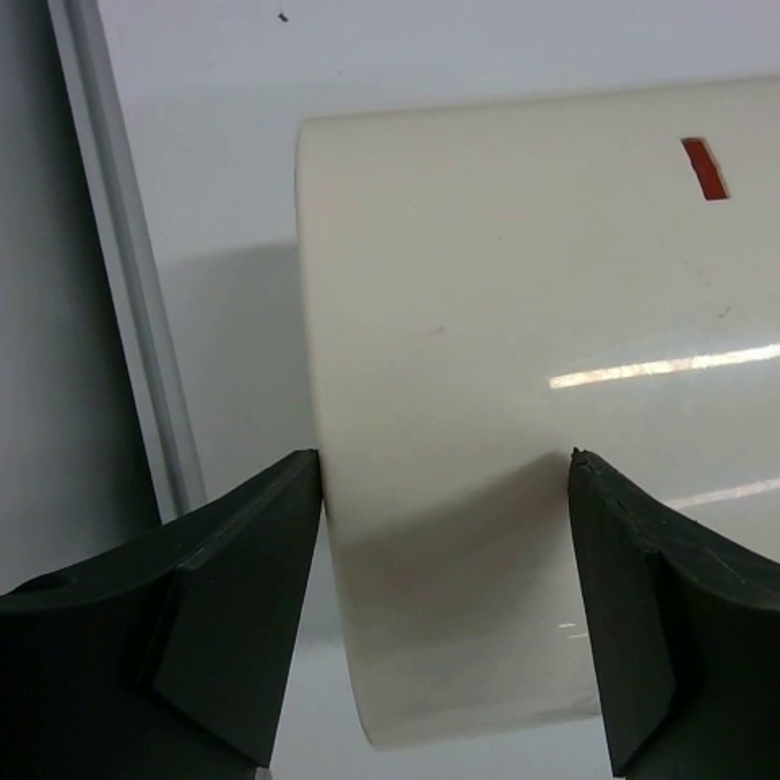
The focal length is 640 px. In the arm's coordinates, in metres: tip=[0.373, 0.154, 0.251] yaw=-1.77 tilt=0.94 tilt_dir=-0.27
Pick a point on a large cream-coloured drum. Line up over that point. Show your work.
Large cream-coloured drum: pixel (688, 283)
Where the gripper would land: (440, 469)
Gap right in the image ~ 0.060 m
Gap up in the image ~ 0.044 m
Image right, in the arm's axes = (cos(yaw), sin(yaw)) = (cos(-1.77), sin(-1.77)) = (-0.198, -0.980)
Image up, in the arm's axes = (-sin(yaw), cos(yaw)) = (0.980, -0.198)
Move = gap right * image right + gap up * image up = 0.060 * (-0.198, -0.980) + 0.044 * (0.980, -0.198) = (0.031, -0.068) m
New position = tip + move = (0.373, 0.154) + (0.031, -0.068) = (0.404, 0.086) m
Length of the move = sqrt(0.031**2 + (-0.068)**2) = 0.075 m
Lined up already (within 0.02 m)? 0.075 >= 0.02, so no
